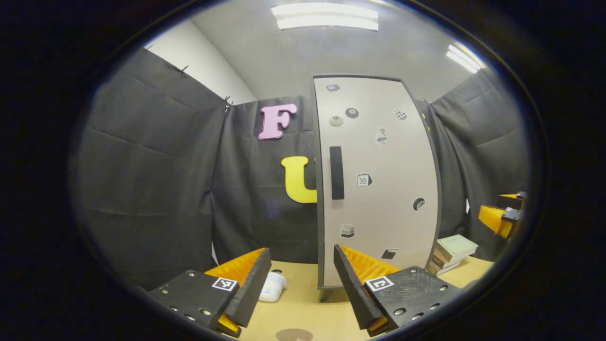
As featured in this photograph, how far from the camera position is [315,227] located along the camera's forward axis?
2.247 feet

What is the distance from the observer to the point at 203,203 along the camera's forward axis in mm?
754

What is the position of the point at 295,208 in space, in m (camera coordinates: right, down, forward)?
(-0.035, 0.196, 0.715)

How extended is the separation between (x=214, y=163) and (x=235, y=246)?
59.9cm

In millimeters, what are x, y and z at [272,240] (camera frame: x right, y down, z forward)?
(-151, 392, 693)

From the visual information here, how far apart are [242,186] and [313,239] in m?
0.50

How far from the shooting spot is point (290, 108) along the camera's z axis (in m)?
0.87

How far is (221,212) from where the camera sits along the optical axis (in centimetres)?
77.7

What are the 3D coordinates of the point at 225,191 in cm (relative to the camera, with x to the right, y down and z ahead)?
(-45.0, 11.9, 80.1)

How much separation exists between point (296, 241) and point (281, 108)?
0.89m

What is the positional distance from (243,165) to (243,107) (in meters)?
0.54

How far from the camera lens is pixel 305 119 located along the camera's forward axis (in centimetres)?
83.4

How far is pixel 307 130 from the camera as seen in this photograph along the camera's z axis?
81.6 centimetres

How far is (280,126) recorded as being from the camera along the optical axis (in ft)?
2.83

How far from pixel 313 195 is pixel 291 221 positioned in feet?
0.59

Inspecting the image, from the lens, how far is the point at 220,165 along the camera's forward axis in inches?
33.37

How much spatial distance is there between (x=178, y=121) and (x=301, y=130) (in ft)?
2.35

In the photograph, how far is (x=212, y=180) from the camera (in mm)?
833
